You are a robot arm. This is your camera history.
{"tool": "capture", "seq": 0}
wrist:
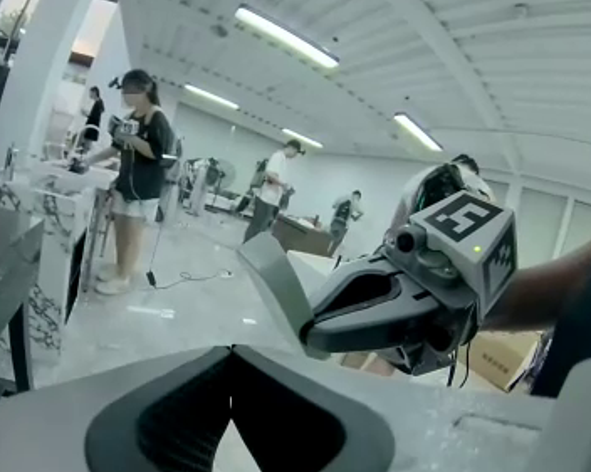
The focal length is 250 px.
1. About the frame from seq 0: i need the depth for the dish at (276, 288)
0.18 meters
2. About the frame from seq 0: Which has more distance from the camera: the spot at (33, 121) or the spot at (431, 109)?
The spot at (431, 109)
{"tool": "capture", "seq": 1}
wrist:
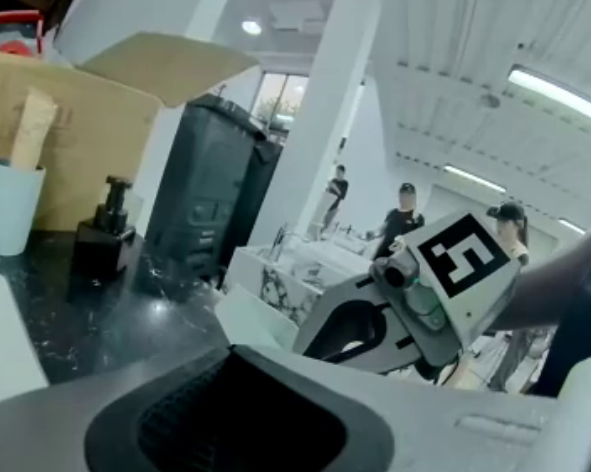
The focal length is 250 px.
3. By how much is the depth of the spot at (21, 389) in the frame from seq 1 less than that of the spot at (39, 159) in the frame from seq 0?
0.84 meters
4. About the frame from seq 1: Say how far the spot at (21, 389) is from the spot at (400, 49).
3.24 meters
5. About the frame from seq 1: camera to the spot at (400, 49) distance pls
2.26 meters
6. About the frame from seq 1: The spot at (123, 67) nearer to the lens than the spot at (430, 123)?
Yes
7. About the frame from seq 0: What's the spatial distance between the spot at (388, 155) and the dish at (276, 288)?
5.29 meters
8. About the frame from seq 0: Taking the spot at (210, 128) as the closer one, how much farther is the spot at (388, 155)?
0.82 meters
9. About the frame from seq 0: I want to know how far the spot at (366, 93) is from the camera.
3.44 meters
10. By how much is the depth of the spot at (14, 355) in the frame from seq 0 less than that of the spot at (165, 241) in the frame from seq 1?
0.60 meters
